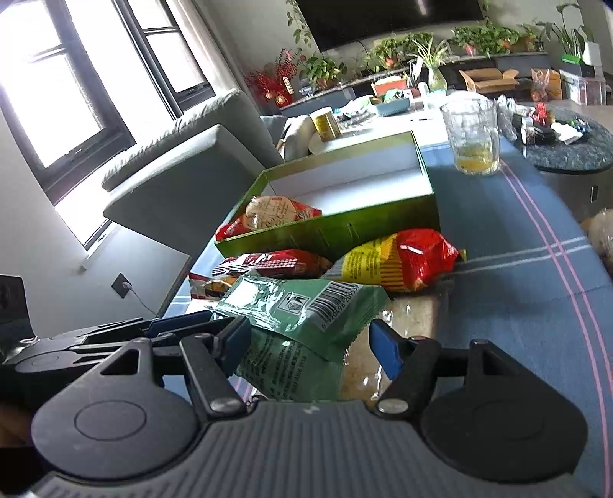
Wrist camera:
Prompt: Find out if the grey armchair located at column 184, row 184 is farther than 65 inches from the camera
Response: No.

Prompt: How far is the yellow-red bag located at column 402, row 261 from where the picture was taken? [inches]
Response: 9.3 inches.

Prompt: Check if the blue tablecloth located at column 517, row 306 is closer to camera than the point at column 302, row 117.
Response: Yes.

